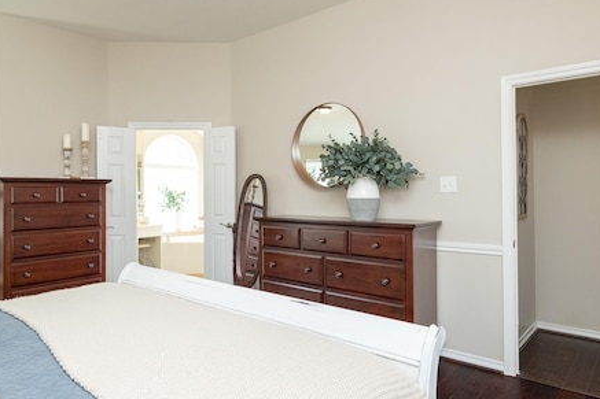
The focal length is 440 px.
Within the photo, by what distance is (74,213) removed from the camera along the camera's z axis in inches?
140

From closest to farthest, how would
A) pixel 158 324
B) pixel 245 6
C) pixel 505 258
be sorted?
pixel 158 324
pixel 505 258
pixel 245 6

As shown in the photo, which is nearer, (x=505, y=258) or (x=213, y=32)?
(x=505, y=258)

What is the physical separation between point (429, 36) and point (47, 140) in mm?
3423

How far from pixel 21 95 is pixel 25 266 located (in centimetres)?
156

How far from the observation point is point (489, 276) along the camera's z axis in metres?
3.05

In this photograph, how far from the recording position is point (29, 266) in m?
3.31

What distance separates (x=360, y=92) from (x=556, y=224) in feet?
6.67

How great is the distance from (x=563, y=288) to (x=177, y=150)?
5.09 meters

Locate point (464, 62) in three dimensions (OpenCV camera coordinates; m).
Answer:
(1.14, -0.96, 3.13)

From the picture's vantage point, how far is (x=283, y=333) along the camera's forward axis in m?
1.48

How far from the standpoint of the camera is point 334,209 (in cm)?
384

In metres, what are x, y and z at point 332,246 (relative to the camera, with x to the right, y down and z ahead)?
(0.22, 0.32, 3.08)

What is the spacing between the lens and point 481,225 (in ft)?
10.1

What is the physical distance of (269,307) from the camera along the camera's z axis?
69.0 inches

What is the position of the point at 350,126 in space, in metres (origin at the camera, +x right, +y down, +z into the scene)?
(0.41, -0.60, 3.68)

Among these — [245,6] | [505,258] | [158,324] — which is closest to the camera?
[158,324]

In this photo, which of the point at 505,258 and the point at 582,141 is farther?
the point at 582,141

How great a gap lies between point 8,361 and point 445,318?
2.74m

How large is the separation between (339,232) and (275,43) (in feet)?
7.07

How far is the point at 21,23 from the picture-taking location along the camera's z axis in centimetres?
377

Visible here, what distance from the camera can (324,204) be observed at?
12.8 feet

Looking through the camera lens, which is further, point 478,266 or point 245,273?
point 245,273
